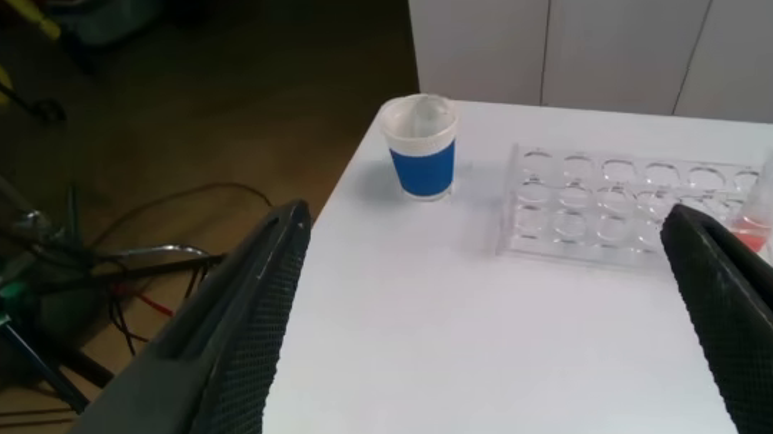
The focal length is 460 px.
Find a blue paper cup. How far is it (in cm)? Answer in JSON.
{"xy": [417, 118], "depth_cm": 48.1}
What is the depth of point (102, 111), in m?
2.20
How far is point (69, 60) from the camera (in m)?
2.56
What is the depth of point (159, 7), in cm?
284.4
